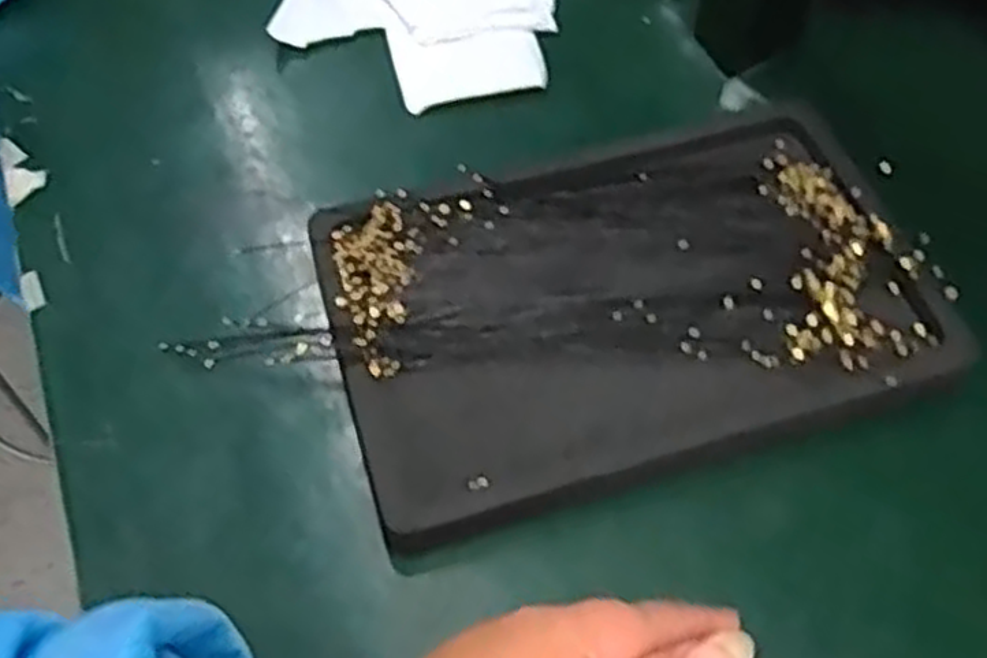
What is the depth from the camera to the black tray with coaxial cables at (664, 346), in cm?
41.0
